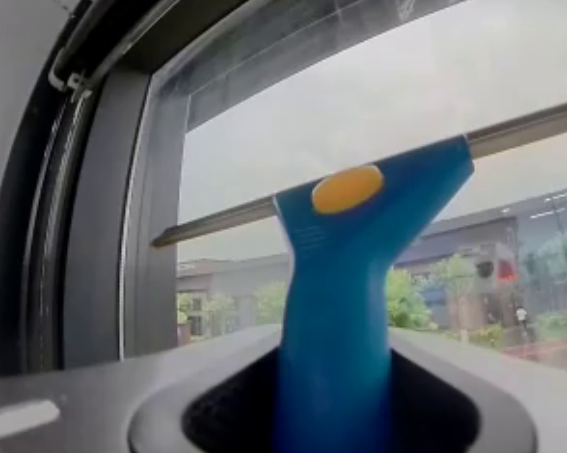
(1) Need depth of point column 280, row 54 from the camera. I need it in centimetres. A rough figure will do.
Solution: 22 centimetres.
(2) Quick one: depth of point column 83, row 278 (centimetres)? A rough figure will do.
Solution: 25 centimetres.
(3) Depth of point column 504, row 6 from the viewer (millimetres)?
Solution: 114 millimetres.
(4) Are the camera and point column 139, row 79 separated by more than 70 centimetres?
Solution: Nope.
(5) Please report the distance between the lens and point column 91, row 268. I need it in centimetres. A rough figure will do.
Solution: 26 centimetres.
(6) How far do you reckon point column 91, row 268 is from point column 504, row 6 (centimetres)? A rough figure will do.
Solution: 38 centimetres.
